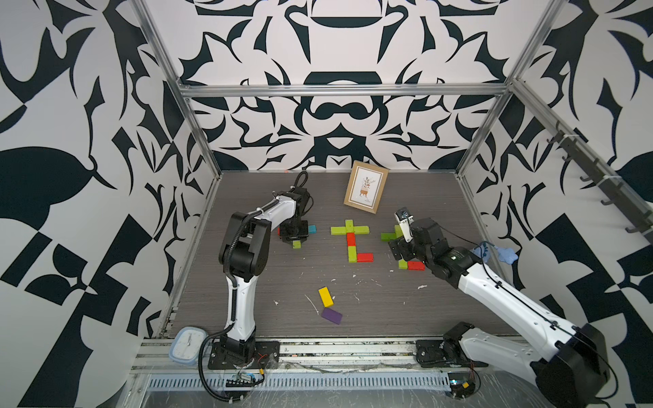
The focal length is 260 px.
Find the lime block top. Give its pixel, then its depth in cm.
(334, 231), 101.1 cm
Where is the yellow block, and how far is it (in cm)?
(325, 295), 85.7 cm
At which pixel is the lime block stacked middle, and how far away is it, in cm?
(350, 226), 102.5 cm
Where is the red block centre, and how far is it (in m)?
(351, 238), 0.997 m
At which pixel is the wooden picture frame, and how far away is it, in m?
(366, 184), 1.055 m
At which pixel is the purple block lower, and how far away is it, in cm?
(330, 314), 83.6 cm
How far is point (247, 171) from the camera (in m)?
1.26
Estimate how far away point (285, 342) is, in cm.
78.2
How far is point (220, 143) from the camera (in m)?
1.14
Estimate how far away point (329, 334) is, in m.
0.80
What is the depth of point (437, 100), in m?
1.00
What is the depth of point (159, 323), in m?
0.86
